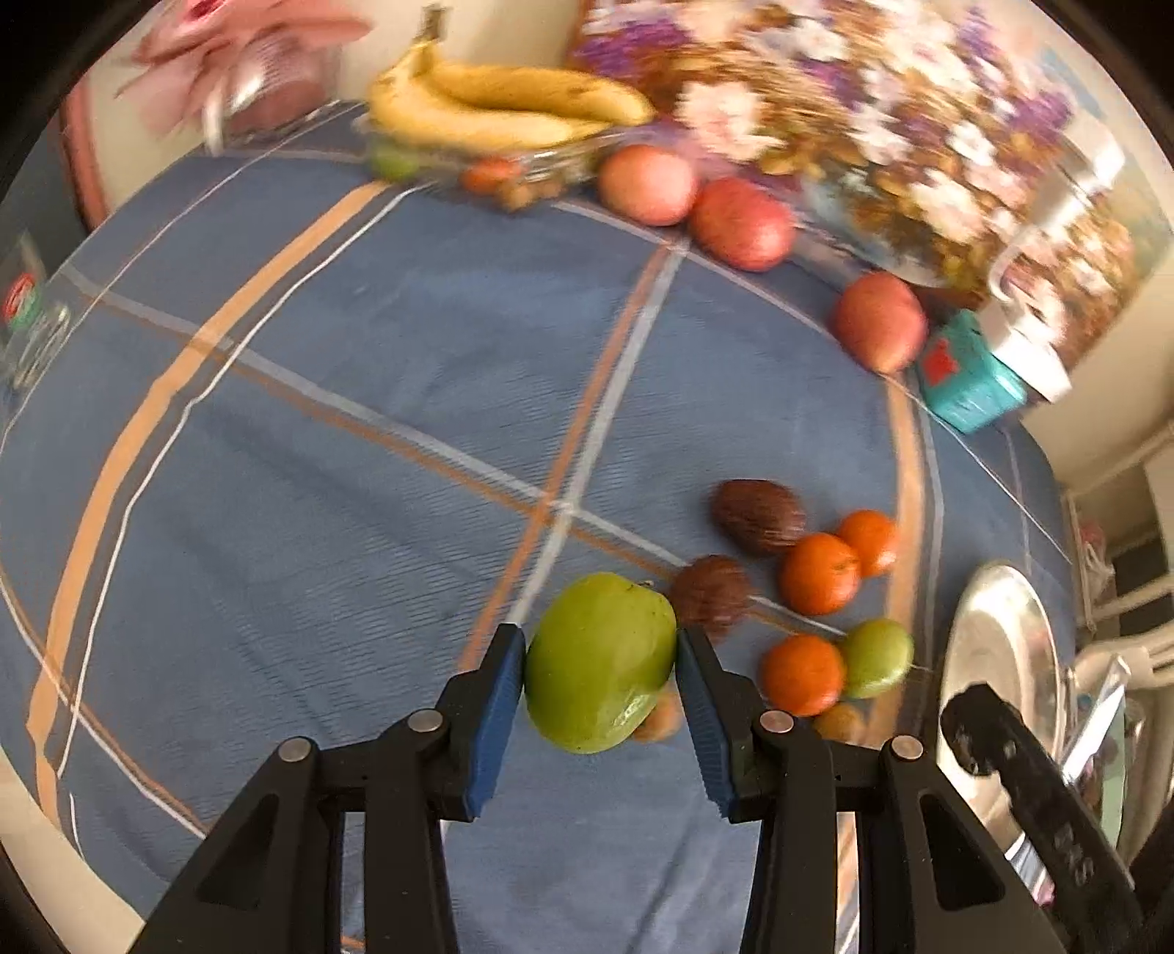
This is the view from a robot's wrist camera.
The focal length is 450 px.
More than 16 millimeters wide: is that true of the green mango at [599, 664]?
Yes.

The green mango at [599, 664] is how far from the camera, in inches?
Roughly 3.9 inches.

